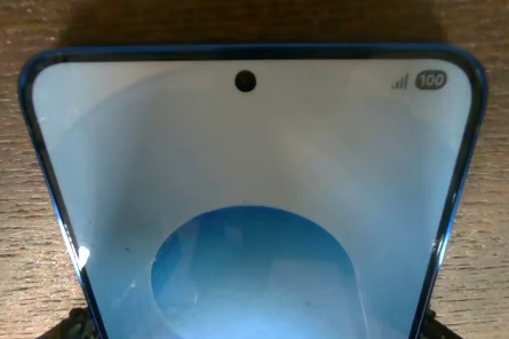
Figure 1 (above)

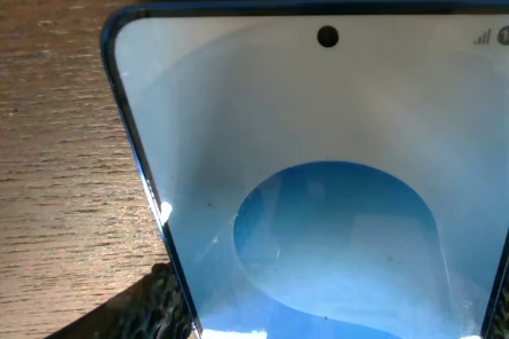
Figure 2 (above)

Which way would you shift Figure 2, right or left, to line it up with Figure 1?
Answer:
left
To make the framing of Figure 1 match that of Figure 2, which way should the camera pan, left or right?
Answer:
left
